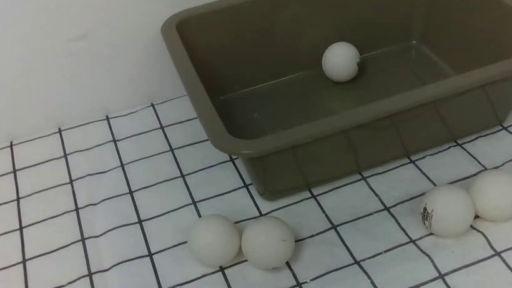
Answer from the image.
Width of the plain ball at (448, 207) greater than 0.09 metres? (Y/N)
N
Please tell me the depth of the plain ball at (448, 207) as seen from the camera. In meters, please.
~0.422 metres
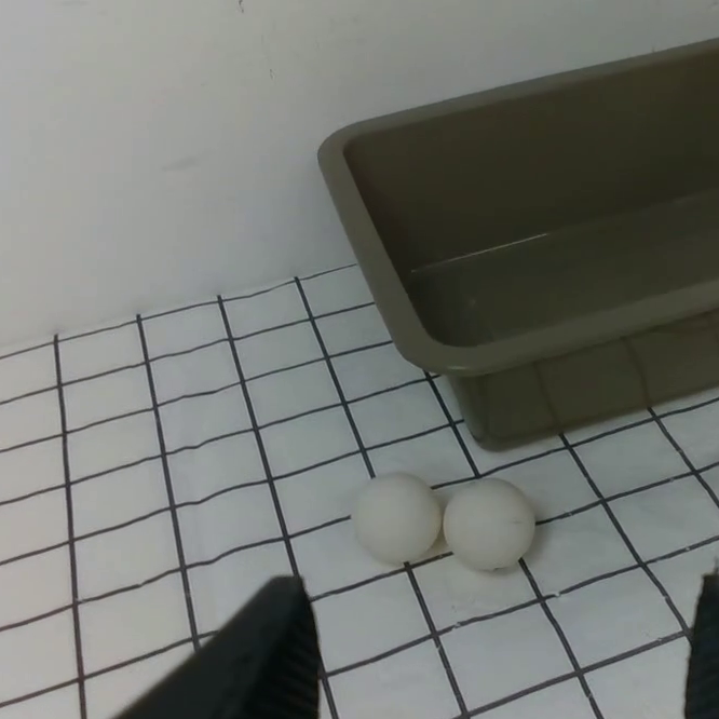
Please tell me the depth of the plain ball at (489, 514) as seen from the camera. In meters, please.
~0.418 metres
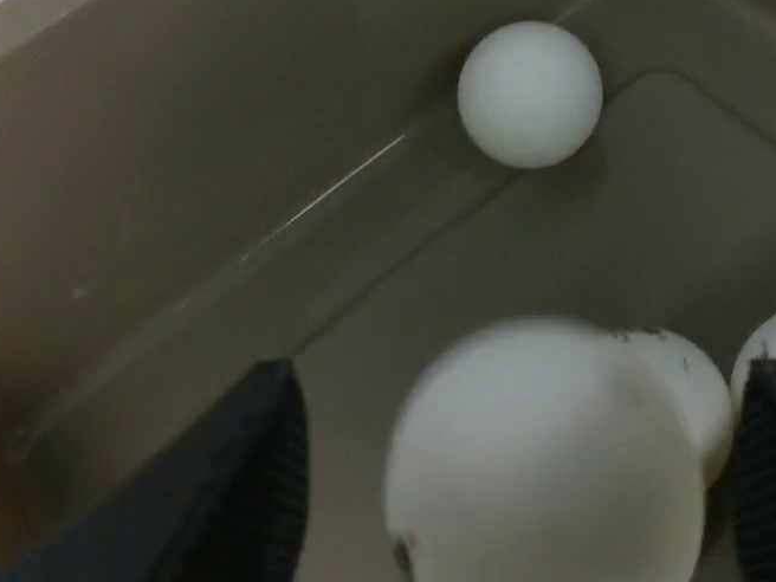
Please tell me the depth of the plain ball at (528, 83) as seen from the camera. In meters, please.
~0.283 metres
